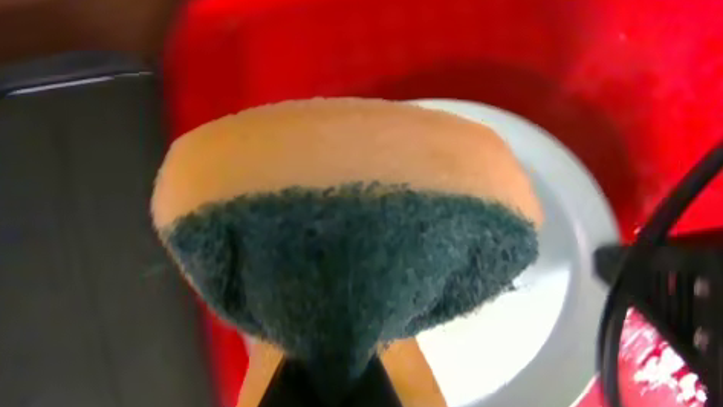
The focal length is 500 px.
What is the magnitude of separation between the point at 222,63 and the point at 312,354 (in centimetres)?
21.2

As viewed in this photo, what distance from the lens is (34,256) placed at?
265mm

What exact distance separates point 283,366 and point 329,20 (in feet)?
0.694

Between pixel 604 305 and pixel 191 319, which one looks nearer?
pixel 604 305

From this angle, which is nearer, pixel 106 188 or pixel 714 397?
pixel 714 397

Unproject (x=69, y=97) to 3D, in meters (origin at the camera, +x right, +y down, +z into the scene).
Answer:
(-0.156, -0.057, 0.254)

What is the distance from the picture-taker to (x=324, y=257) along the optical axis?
0.229 ft

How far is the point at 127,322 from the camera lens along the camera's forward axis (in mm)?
271

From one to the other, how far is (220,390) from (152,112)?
0.157 meters

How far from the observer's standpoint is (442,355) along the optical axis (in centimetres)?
27.7

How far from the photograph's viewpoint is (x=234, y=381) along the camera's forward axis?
271 mm

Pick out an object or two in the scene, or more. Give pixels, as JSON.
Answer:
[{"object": "sponge", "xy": [343, 234]}]

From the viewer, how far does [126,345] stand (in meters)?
0.272

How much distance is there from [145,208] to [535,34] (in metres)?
0.224

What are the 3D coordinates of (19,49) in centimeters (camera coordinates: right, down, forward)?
(-18.5, -8.3, 25.3)

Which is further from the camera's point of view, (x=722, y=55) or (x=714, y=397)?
(x=722, y=55)

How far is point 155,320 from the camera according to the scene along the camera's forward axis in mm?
271

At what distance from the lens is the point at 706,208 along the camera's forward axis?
26.8 cm
